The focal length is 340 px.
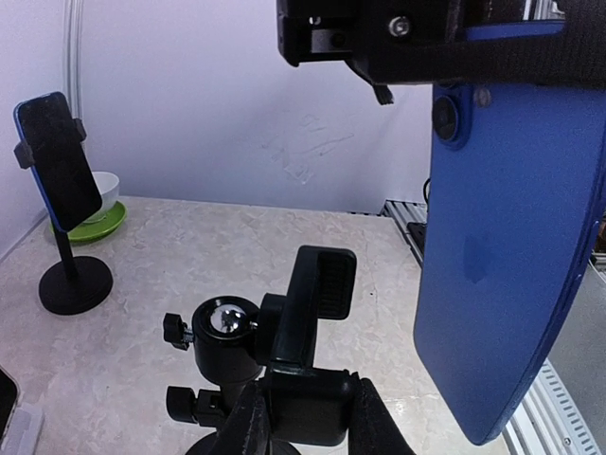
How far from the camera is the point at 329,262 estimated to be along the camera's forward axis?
135mm

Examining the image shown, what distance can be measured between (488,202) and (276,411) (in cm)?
8.3

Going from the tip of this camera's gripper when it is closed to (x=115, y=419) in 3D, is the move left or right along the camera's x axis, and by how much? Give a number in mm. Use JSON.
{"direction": "left", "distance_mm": 180}

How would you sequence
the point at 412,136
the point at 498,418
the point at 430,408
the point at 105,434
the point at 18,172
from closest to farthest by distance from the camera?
the point at 498,418 → the point at 105,434 → the point at 430,408 → the point at 18,172 → the point at 412,136

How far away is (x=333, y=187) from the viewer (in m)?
0.749

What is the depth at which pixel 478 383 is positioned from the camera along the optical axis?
10.2 centimetres

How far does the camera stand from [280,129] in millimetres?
676

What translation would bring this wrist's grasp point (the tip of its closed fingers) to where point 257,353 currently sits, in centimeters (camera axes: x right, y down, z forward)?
(-1.7, -0.8, 1.4)

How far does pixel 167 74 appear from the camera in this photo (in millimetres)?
597

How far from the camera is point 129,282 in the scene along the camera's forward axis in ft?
1.377

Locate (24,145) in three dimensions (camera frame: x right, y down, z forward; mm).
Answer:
(-268, -79, 235)

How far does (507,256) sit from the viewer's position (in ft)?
0.272

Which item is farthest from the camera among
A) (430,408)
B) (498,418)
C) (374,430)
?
(430,408)

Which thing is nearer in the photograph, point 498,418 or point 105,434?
point 498,418

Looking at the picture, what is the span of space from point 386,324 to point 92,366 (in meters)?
0.359

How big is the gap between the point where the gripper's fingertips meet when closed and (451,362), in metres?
0.065

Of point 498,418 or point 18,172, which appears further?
point 18,172

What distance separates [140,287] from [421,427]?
385 millimetres

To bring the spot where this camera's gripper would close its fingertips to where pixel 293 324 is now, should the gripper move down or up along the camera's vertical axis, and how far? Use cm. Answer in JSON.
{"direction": "up", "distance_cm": 2.2}

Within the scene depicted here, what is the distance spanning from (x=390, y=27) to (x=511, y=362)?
0.345 feet

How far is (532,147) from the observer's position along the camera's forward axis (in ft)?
0.216

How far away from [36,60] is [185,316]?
557mm

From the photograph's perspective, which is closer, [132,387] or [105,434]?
[105,434]

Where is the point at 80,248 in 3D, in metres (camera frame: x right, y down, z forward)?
(-0.363, 0.033, 0.459)

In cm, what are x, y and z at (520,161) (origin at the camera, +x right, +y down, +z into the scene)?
(5.5, -1.7, 7.1)

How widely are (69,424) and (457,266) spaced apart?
34.6cm

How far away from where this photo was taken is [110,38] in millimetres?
541
